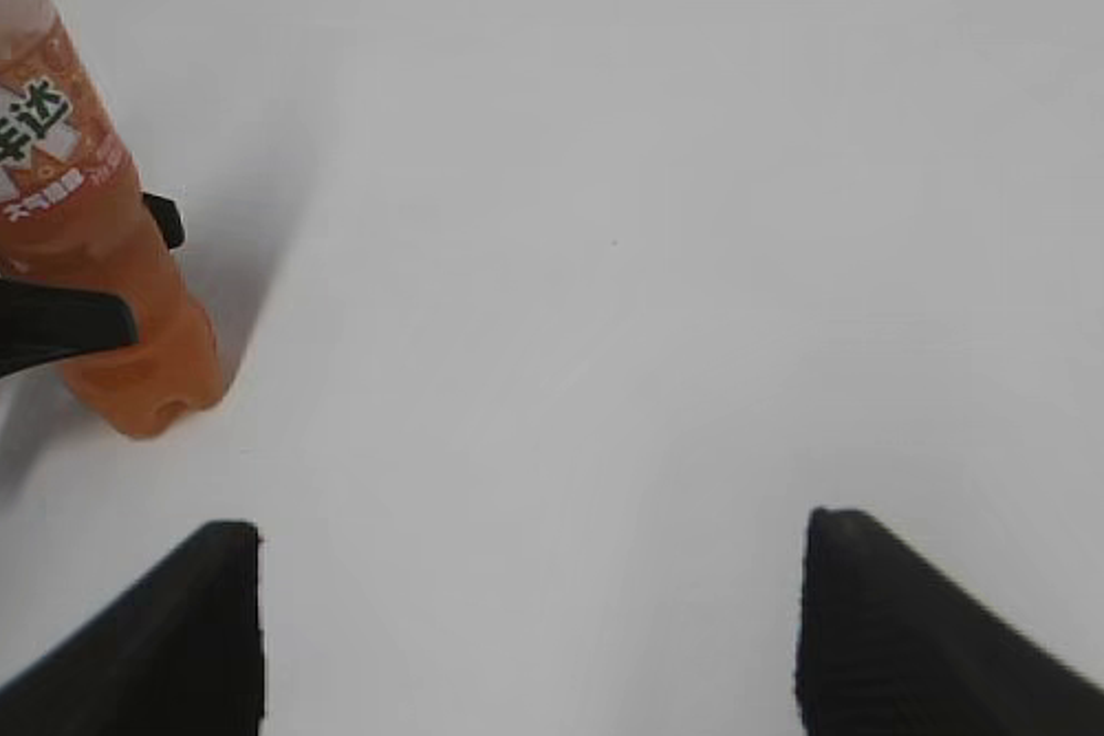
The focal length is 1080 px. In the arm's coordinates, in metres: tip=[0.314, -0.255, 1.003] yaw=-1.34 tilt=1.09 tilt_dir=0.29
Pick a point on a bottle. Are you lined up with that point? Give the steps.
Bottle: at (45, 172)
Where the gripper would land if it went straight down: below the image
Error right in the image ≈ -0.164 m
Error up in the image ≈ 0.210 m
Image right, in the arm's axes = (cos(yaw), sin(yaw)) = (cos(-1.34), sin(-1.34)) = (0.229, -0.973)
Image up, in the arm's axes = (-sin(yaw), cos(yaw)) = (0.973, 0.229)
Move = error right × image right + error up × image up = -0.164 × (0.229, -0.973) + 0.210 × (0.973, 0.229) = (0.167, 0.208) m
Target = tip + move = (0.314, -0.255) + (0.167, 0.208) = (0.481, -0.047) m
Length of the move = √(0.167² + 0.208²) = 0.267 m
Lined up (within 0.02 m)? 0.267 ≥ 0.02, so no
